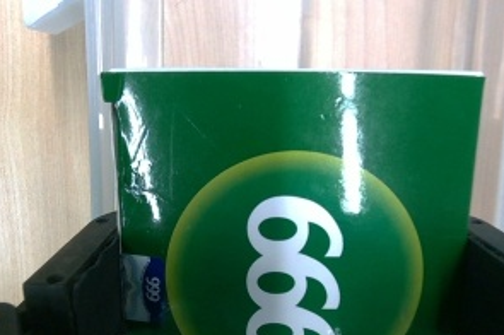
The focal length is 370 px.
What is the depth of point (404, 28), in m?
0.21
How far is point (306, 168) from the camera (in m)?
0.07
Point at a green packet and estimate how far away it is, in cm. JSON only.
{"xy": [296, 171], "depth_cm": 7.4}
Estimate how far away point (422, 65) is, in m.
0.21
